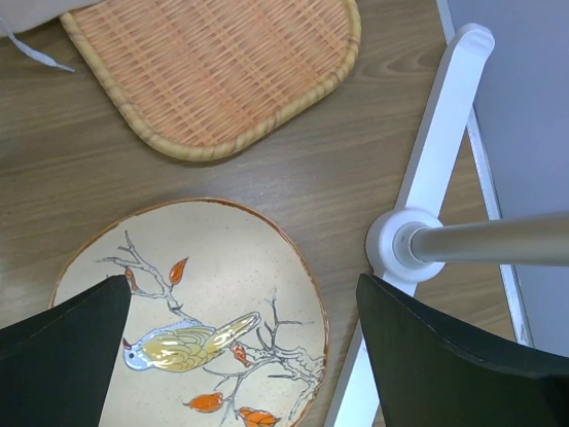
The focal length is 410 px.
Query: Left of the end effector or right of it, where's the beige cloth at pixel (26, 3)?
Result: Left
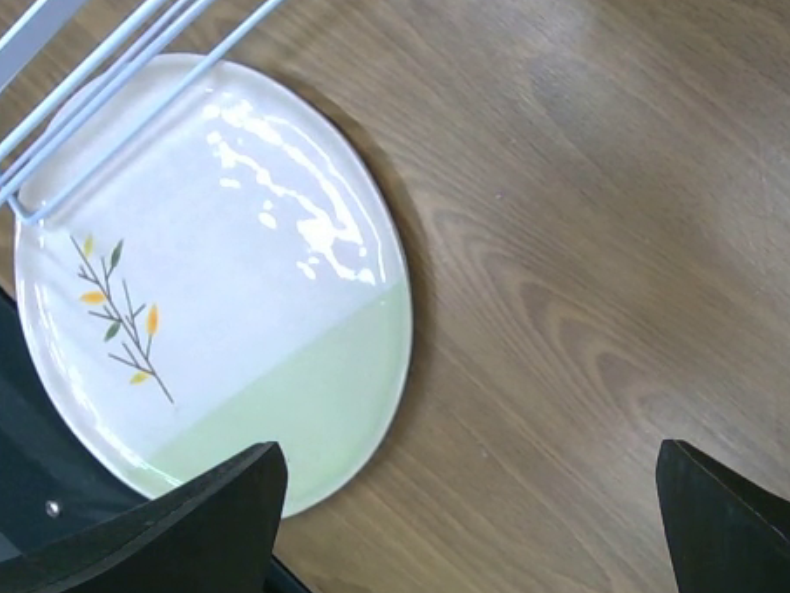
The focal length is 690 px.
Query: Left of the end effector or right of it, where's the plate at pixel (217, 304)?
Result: Left
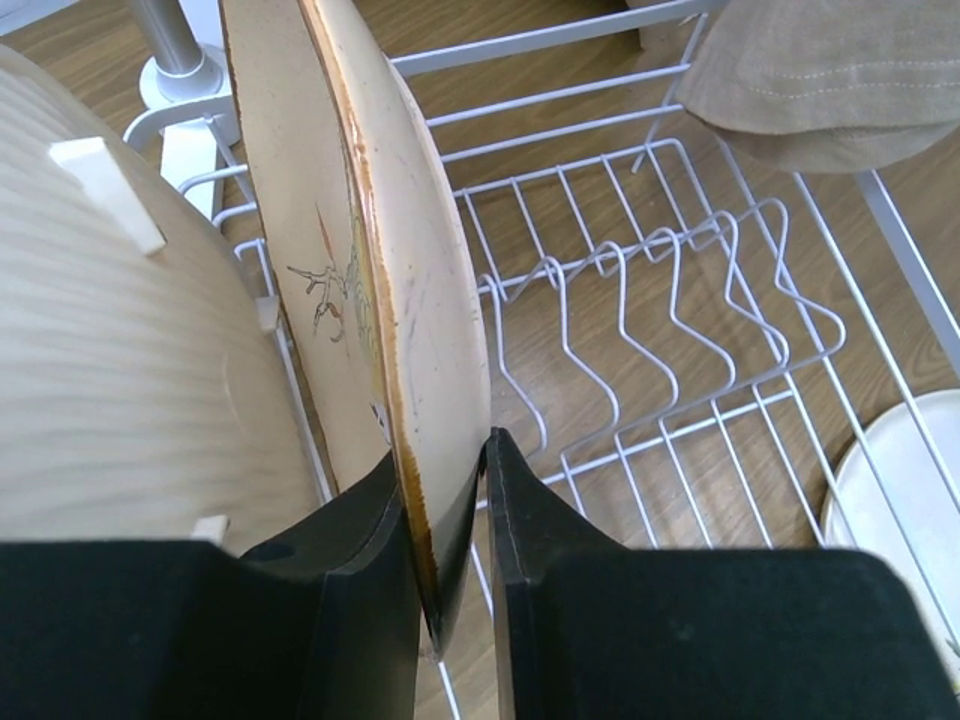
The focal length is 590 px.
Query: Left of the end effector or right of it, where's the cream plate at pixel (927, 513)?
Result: Right
